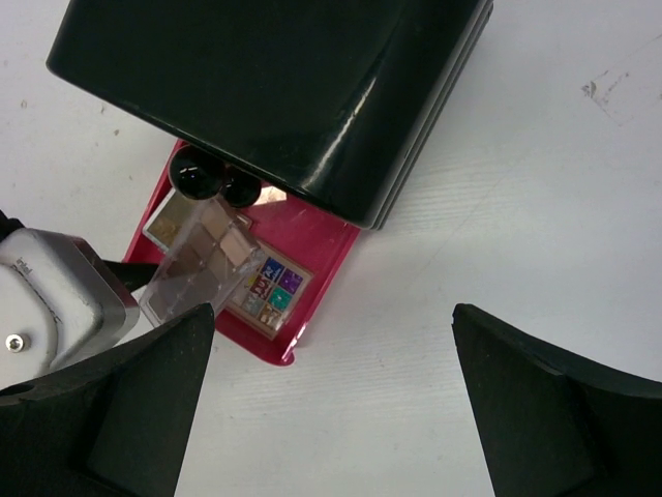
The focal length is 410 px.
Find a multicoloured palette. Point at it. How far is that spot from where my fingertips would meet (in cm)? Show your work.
Where the fingertips would meet: at (330, 315), depth ≈ 14.9 cm
Multicoloured palette: at (267, 295), depth ≈ 36.2 cm
Ahead = object depth - fingertip depth = 36.2 - 14.9 = 21.3 cm
Right of the fingertips ≈ -5.9 cm
Down from the fingertips ≈ 1.6 cm
Total distance = √(ahead² + right² + down²) = √(21.3² + (-5.9)² + 1.6²) = 22.2 cm
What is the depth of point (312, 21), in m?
0.181
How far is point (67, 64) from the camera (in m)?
0.200
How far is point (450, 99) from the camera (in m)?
0.346
